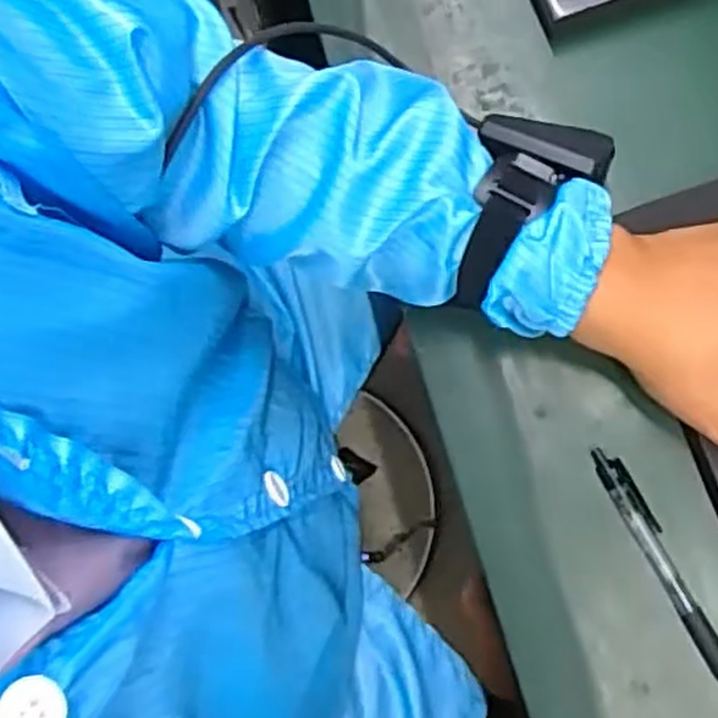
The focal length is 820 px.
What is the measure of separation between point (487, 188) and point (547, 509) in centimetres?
18.1

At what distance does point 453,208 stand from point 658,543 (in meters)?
0.205

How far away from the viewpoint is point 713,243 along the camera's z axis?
0.386 m

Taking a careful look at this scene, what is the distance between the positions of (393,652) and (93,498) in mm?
388

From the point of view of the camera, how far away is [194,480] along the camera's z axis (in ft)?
1.249

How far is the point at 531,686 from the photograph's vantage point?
0.451 m

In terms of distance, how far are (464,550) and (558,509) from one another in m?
0.657

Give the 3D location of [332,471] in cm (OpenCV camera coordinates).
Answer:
(-1.4, 6.8, 54.0)

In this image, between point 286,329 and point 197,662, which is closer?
point 197,662

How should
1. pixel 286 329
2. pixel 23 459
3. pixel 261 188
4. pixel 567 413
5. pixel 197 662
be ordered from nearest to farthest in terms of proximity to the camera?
pixel 23 459, pixel 197 662, pixel 261 188, pixel 567 413, pixel 286 329

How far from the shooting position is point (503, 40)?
1.553ft

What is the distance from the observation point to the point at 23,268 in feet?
0.939

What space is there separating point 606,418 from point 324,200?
0.637 ft

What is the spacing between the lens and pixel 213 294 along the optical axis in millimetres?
433

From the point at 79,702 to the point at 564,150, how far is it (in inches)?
12.25

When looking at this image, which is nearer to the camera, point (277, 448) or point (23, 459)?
point (23, 459)

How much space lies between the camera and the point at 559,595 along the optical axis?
45.2 centimetres

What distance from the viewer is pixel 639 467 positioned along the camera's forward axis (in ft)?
1.436

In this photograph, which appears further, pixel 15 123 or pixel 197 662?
pixel 197 662

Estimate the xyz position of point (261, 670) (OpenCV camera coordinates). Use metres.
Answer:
(-0.041, 0.139, 0.407)

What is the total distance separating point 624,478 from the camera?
1.415 ft

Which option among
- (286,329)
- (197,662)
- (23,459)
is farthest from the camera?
(286,329)

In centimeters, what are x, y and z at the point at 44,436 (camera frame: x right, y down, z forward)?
(-10.0, 2.3, 28.7)
